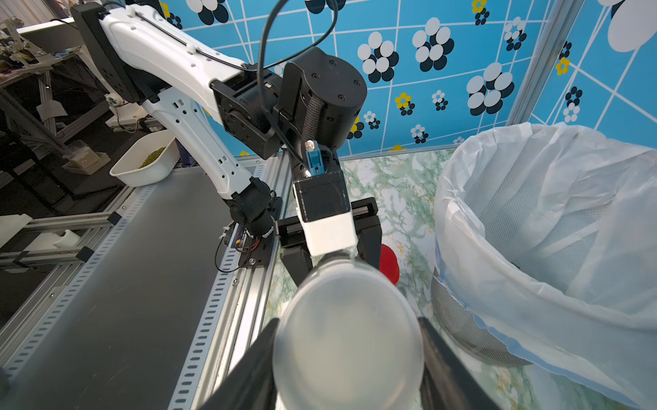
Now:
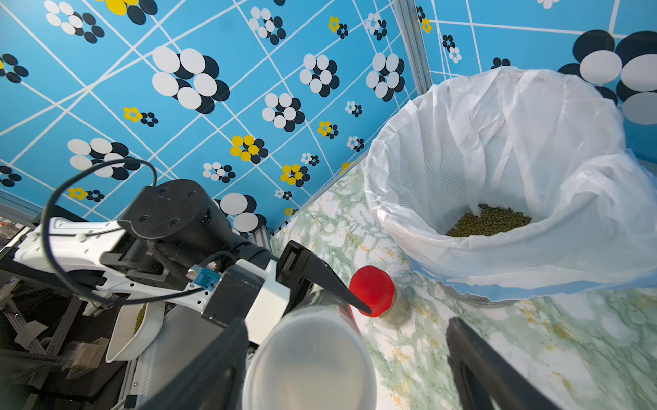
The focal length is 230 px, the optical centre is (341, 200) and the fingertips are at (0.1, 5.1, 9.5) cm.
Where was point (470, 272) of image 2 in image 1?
[497, 313]
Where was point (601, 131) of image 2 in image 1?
out of view
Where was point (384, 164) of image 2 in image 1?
[470, 165]
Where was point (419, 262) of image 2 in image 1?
[449, 273]
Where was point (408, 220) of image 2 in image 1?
[477, 229]
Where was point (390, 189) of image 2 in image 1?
[464, 191]
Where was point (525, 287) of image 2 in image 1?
[546, 360]
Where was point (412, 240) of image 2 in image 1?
[473, 249]
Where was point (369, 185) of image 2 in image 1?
[450, 174]
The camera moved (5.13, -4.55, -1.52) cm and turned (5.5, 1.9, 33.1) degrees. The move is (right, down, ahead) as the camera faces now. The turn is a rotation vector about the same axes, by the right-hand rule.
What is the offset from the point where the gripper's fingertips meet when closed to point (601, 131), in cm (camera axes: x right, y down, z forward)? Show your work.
Match in image 1: out of view, so can't triangulate
Depth by eye ~ 19.8 cm
Right of the camera ~ 22.5 cm
Down from the camera ~ -5.6 cm
From the fingertips = (right, down, depth) - fingertips = (22.5, -5.6, 19.8) - (0.1, 5.1, 9.5) = (22.4, -10.7, 10.3) cm
Between the fingers? no
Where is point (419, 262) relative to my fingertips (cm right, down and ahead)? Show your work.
Match in image 1: (449, 273)
Lens distortion: small
Without the rotation = (449, 273) rotated by (-5.5, -1.9, -33.1) degrees = (471, 225)
Parallax in x = 471 - 419 = 52 px
Pixels from centre = 471 - 341 = 130 px
Depth = (focal length * move right - pixels from centre * move ahead) / parallax = (230 * 5.13 - 130 * (-1.52)) / 52 = (1179.9 - (-197.6)) / 52 = 1377.5 / 52 = 26.5 cm
Right of the camera ~ 9.0 cm
Down from the camera ~ 6.6 cm
From the fingertips = (right, down, depth) - fingertips = (9.0, 6.6, 26.5) - (0.1, 5.1, 9.5) = (8.9, 1.5, 17.0) cm
Between the fingers? no
